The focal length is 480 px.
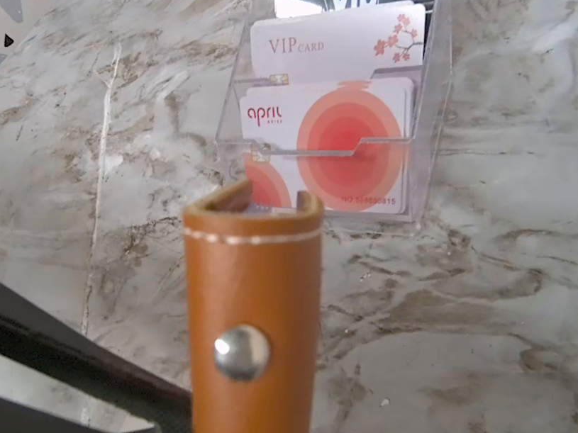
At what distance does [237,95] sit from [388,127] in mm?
85

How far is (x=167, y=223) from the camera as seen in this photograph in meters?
0.302

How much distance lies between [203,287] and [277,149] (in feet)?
0.678

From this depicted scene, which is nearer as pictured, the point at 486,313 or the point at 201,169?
the point at 486,313

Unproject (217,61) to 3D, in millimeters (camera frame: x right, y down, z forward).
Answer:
(-55, -105, 369)

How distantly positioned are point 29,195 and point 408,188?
0.295 metres

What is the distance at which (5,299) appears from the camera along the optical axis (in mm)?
114

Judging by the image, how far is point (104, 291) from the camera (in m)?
0.289

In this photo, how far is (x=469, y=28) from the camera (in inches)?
11.84

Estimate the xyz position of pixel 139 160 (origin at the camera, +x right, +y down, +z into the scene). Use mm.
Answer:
(-109, -36, 343)

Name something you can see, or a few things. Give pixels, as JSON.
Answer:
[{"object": "clear plastic case", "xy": [339, 88]}]

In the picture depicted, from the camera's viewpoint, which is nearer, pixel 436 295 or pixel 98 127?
pixel 436 295

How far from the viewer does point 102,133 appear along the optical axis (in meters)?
0.375

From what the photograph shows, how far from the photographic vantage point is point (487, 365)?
0.648 feet

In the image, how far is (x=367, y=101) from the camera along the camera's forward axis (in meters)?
0.233

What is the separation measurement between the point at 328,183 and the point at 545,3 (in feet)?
0.511

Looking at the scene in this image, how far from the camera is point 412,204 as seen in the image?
23.4cm

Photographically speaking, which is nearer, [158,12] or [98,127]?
[98,127]
